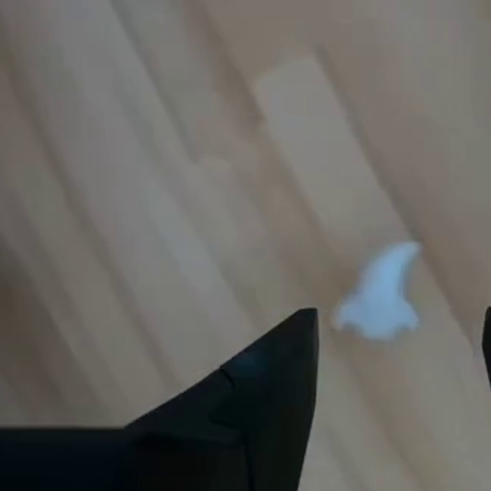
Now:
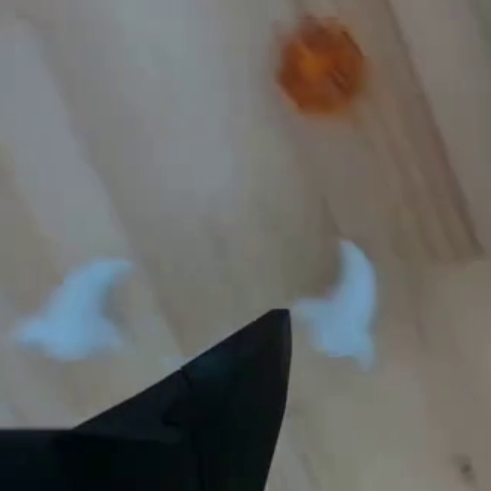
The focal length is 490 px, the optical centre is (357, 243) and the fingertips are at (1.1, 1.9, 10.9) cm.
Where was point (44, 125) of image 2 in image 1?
[328, 135]
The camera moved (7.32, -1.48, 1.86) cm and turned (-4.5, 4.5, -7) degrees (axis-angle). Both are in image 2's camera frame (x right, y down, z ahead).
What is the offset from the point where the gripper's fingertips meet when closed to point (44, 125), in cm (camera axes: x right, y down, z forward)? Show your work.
In image 1: (328, 135)
Lens distortion: small
With the camera's turn undone = (328, 135) rotated by (4.5, -4.5, 7) degrees = (304, 88)
Parallax in x = 304 - 44 = 260 px
Pixels from centre = 304 - 357 = -53 px
Depth = (focal length · move right - pixels from centre · move ahead) / parallax = (490 · 7.32 - (-53) · 1.86) / 260 = (3586.8 - (-98.58)) / 260 = 3685.38 / 260 = 14.2 cm
Right of the camera ≈ -9.2 cm
Down from the camera ≈ -3.5 cm
From the fingertips = (right, down, depth) - fingertips = (-9.2, -3.5, 14.2) - (1.1, 1.9, 10.9) = (-10.3, -5.4, 3.3) cm
Would closing now pinch that exact spot? no
